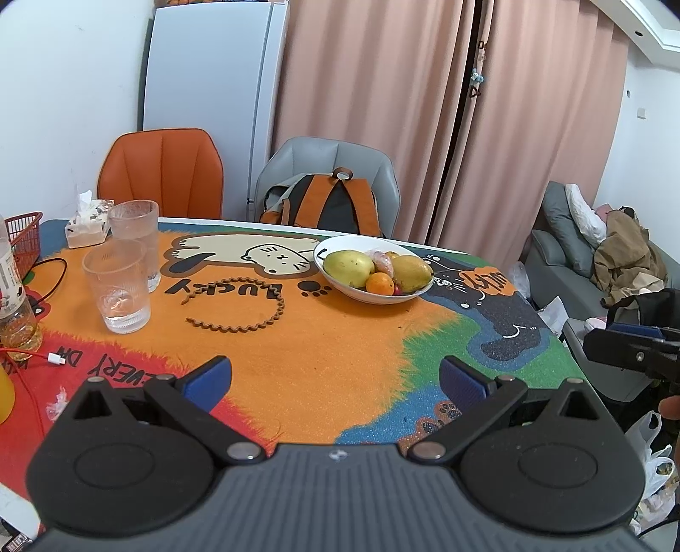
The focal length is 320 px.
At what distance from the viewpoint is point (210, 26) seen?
0.822 m

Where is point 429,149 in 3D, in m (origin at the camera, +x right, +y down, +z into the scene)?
(0.519, -0.738, 1.596)

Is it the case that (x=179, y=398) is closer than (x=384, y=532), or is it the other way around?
(x=384, y=532)

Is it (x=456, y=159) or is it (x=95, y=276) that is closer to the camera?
(x=95, y=276)

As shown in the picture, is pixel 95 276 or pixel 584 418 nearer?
pixel 584 418

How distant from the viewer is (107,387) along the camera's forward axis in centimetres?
7.3

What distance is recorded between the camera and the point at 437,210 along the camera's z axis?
184.5 centimetres

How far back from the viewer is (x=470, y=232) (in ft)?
6.270

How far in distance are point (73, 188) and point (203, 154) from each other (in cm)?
49.4

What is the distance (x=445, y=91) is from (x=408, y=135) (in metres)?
0.347

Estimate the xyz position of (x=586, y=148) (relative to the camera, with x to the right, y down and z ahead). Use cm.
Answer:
(187.7, -100.4, 164.9)

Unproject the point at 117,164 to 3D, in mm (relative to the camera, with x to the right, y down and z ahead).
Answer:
(-768, -412, 852)

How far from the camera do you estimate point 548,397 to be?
7.8 cm

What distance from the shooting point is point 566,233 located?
1754mm

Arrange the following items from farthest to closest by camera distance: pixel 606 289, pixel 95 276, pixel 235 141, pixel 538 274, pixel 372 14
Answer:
pixel 538 274, pixel 606 289, pixel 372 14, pixel 235 141, pixel 95 276

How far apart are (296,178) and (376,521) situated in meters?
1.019

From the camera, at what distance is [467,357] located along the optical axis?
0.417 meters

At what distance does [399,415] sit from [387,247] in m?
0.358

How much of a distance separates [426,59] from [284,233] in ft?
4.656

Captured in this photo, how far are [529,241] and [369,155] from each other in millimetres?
1662

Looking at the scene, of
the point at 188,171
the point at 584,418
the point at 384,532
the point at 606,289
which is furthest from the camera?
the point at 606,289

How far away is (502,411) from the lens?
72 mm

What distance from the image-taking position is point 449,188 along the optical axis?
1721 millimetres
